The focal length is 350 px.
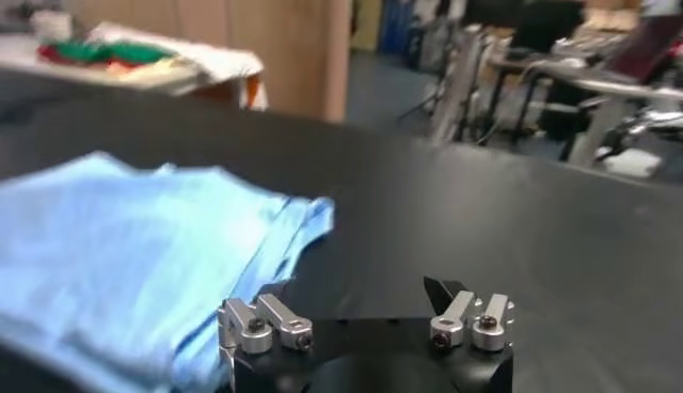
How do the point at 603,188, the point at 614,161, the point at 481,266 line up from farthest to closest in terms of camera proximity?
the point at 614,161 > the point at 603,188 > the point at 481,266

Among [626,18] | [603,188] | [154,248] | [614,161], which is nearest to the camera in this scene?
[154,248]

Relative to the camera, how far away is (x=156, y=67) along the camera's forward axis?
0.812 metres

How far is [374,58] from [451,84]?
362.5cm

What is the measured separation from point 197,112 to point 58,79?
305mm

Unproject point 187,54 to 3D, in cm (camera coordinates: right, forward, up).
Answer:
(-40.8, 91.1, 38.5)

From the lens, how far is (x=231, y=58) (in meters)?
1.074

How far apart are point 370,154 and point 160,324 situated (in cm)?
34.3

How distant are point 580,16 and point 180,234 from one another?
3905 millimetres

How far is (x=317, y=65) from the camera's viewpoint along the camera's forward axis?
6.267 feet

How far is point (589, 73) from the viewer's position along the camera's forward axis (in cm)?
145.6

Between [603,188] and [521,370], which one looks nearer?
[521,370]

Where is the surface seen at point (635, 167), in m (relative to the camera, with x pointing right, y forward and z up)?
(1.940, 2.307, 0.236)

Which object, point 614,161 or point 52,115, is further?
point 614,161

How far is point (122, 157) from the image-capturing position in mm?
404

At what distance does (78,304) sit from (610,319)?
36.7cm

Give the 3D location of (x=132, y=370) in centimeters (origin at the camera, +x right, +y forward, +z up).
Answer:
(-11.4, 18.8, -9.0)

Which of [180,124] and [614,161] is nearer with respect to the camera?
[180,124]

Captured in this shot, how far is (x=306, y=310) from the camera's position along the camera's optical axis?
0.244 metres

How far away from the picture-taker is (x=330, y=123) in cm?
56.7

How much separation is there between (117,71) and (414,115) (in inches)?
119.55

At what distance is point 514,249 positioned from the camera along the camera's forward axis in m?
0.330

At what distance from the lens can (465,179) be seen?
17.49 inches
